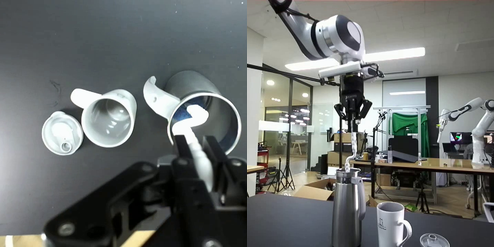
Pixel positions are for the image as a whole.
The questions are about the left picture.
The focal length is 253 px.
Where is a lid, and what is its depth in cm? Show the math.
Position in the image: (63, 134)
Opposite edges: (47, 119), (78, 148)
Apparent size = √((78 − 47)² + (148 − 119)²) = 42 px
Physical size ≈ 8.9 cm
Distance = focal length × physical size / apparent size = 253 × 8.9 / 42 = 53.6 cm
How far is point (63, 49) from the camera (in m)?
0.50
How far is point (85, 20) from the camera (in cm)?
48.5
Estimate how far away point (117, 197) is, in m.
0.10
